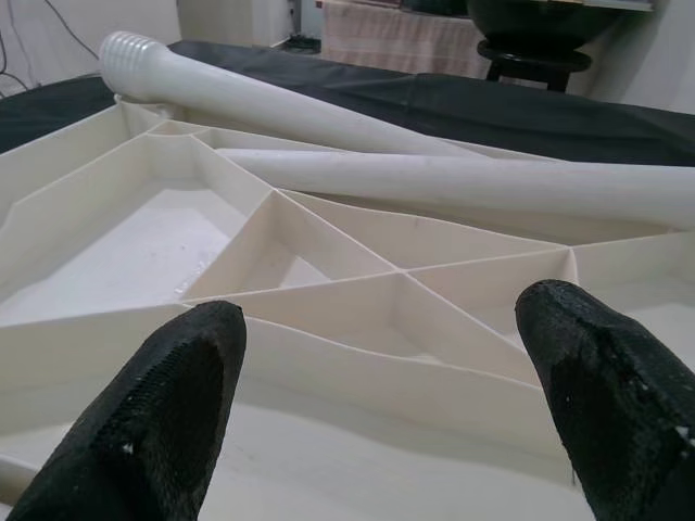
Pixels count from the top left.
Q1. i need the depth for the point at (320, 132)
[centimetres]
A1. 33.8

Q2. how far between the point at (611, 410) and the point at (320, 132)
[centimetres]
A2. 30.1

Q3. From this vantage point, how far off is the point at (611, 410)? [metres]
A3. 0.068

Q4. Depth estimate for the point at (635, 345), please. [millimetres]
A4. 69

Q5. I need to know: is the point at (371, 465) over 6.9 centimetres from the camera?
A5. yes

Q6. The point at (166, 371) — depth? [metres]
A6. 0.069

